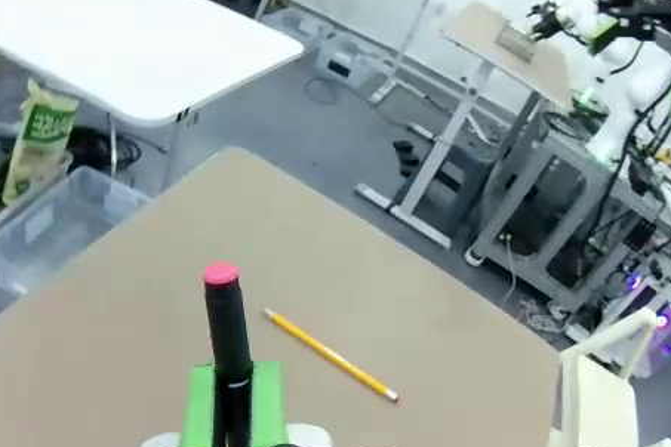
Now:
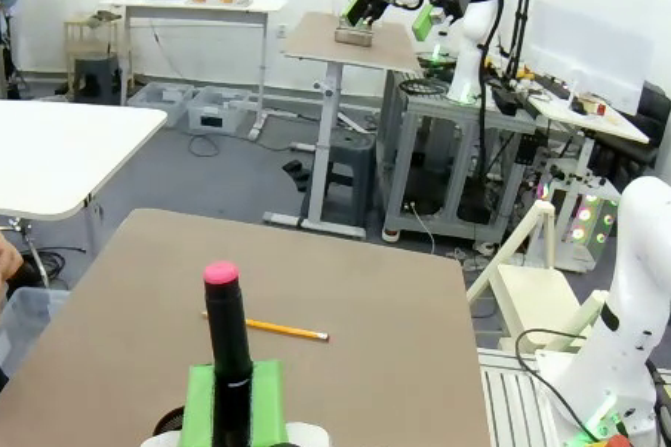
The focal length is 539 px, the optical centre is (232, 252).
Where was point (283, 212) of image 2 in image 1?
[377, 190]
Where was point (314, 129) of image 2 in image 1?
[438, 118]
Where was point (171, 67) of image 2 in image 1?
[317, 0]
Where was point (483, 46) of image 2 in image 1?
[640, 113]
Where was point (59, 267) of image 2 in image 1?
[133, 158]
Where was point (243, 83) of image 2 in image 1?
[384, 43]
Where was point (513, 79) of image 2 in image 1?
[651, 157]
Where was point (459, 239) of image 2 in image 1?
[539, 291]
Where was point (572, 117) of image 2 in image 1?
out of view
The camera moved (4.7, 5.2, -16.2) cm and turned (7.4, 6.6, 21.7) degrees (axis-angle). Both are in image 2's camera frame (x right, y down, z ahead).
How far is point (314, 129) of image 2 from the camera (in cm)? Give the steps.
In image 1: (438, 118)
Lens distortion: too large to triangulate
Depth: about 386.1 cm
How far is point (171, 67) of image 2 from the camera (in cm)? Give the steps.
In image 1: (317, 0)
Lens distortion: too large to triangulate
Depth: about 435.5 cm
